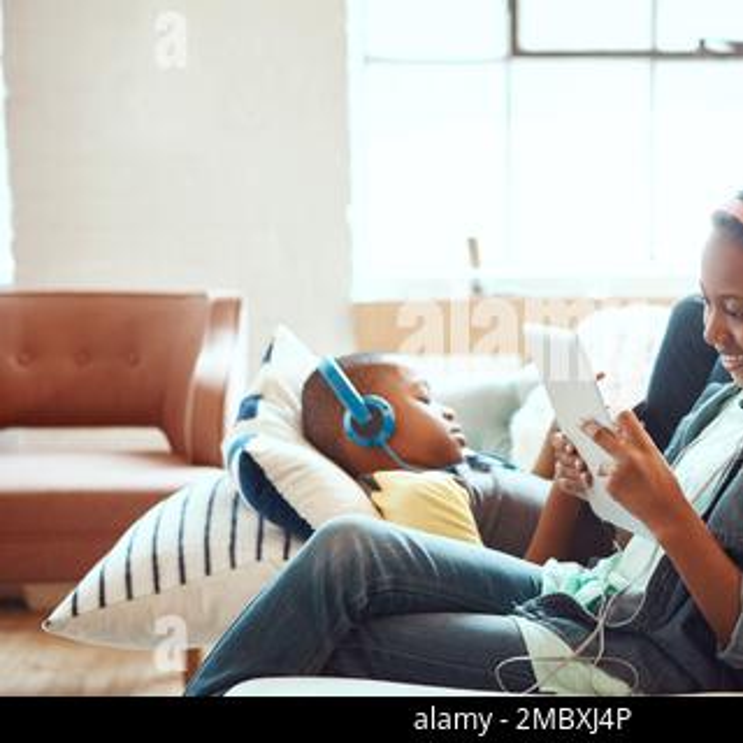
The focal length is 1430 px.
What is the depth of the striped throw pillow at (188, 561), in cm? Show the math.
Opposite edges: (225, 473), (71, 640)
True span ≈ 34.9 cm
Apparent span = sqrt((225 - 71)^2 + (640 - 473)^2) = 227 px
Distance from the camera = focal length * true span / apparent span = 1430 * 34.9 / 227 = 219.9 cm
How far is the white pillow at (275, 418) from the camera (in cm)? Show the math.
Opposite edges: (279, 326), (348, 515)
True span ≈ 31.3 cm
Apparent span = sqrt((348 - 279)^2 + (515 - 326)^2) = 201 px
Distance from the camera = focal length * true span / apparent span = 1430 * 31.3 / 201 = 222.7 cm
